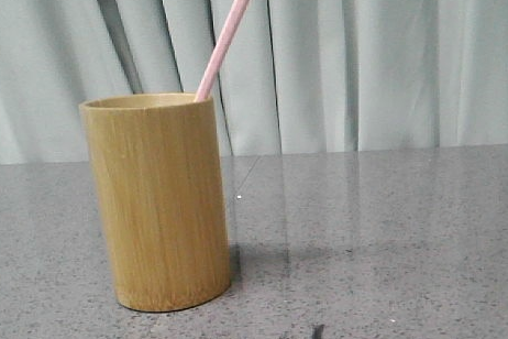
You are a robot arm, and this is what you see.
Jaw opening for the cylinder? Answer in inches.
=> 3.0
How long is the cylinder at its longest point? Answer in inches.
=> 5.9
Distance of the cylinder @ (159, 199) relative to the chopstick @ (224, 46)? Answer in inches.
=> 4.0
